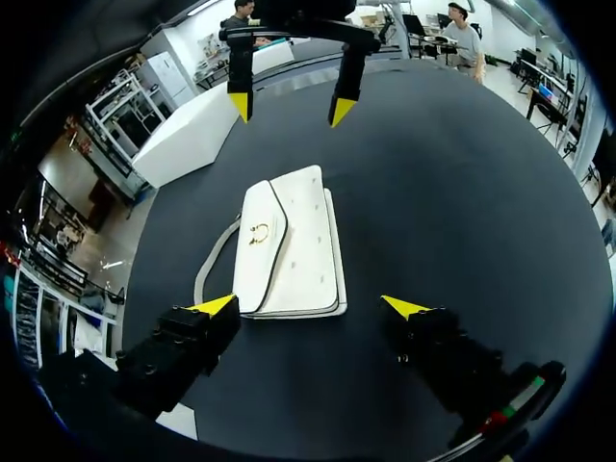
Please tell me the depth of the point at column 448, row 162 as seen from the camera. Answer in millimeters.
306 millimeters

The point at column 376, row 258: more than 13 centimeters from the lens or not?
Yes

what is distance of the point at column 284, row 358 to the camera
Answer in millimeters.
224 millimeters

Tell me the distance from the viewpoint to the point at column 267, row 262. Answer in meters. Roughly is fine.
0.24 meters

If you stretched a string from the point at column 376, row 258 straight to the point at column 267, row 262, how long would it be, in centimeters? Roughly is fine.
14 centimeters

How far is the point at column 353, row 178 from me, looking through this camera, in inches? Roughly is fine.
14 inches

